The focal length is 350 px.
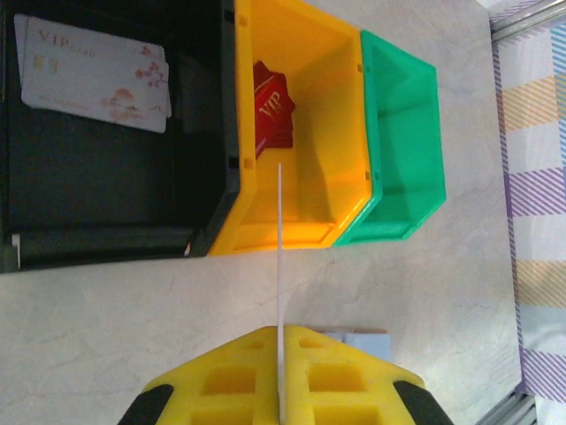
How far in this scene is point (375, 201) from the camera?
0.916 feet

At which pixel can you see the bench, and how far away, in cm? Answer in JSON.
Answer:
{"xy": [133, 310], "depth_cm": 23.7}

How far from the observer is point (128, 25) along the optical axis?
0.242m

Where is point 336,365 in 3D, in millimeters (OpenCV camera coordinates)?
(12, 31, 70)

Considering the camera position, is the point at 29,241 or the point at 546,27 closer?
the point at 29,241

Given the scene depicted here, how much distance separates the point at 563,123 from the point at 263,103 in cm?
64.6

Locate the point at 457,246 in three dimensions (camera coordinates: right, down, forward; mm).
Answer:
(272, 50, 522)

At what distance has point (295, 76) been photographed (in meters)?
0.323

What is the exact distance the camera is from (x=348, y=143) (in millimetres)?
284

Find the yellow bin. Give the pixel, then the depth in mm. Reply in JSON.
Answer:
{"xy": [346, 116], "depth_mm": 287}

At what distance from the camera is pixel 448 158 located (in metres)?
0.525

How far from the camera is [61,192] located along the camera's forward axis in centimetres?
21.2

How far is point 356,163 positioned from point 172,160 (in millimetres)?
143

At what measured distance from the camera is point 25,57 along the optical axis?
0.667 ft

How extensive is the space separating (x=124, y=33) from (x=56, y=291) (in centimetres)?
17.8

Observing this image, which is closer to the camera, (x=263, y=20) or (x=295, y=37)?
(x=263, y=20)

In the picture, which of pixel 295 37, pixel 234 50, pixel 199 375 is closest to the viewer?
pixel 199 375

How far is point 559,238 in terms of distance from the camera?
0.644 meters

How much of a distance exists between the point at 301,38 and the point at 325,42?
2.1 centimetres
